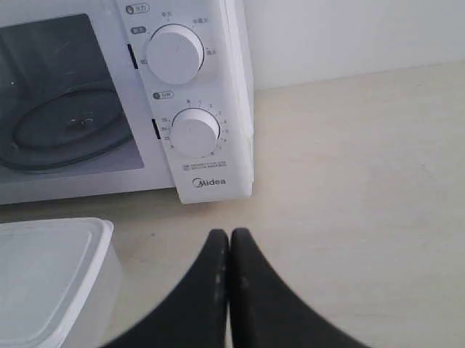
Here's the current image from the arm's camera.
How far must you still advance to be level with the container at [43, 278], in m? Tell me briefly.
0.143 m along the approach axis.

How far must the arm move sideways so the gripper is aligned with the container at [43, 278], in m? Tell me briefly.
Probably 0.151 m to the left.

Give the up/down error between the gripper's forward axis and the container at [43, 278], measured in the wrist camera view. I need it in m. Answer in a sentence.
You need 0.123 m down.

